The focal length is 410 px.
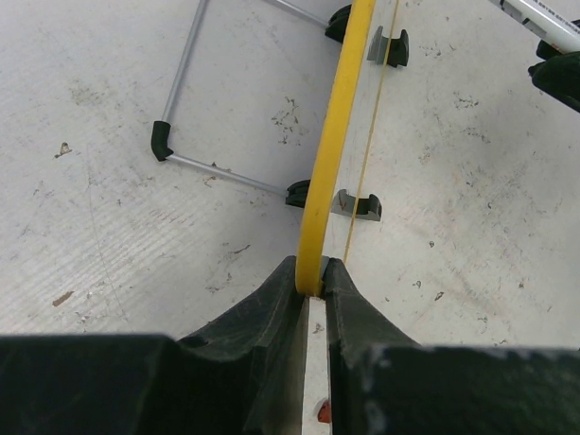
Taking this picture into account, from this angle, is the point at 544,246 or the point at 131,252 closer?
the point at 131,252

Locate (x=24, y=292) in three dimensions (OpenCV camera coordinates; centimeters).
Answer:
(-15.5, 4.4, 25.3)

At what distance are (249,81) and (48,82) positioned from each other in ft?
0.423

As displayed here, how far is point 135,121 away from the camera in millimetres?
284

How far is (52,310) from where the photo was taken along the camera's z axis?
0.256 metres

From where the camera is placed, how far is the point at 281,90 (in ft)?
1.043

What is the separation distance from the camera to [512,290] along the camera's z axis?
363 millimetres

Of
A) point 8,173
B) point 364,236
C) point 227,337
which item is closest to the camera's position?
point 227,337

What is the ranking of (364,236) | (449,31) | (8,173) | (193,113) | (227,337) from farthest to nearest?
(449,31) > (364,236) > (193,113) > (8,173) > (227,337)

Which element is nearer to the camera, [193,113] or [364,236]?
[193,113]

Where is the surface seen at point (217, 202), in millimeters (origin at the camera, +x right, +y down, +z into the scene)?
(-50, -10, 293)

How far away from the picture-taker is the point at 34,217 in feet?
0.852

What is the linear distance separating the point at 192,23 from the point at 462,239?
0.280 meters

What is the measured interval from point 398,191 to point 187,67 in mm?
189

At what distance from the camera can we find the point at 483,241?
360mm

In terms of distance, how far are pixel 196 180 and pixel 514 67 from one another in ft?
1.112

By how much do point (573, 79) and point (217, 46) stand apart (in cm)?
23.7

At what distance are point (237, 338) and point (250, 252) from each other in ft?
0.721

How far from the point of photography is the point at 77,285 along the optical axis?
10.30 inches

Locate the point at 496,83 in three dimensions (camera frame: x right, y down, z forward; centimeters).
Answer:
(20.5, -13.3, 38.8)

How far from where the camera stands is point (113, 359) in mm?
35

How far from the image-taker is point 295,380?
9.4 cm

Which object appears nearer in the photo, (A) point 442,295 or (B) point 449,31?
(A) point 442,295
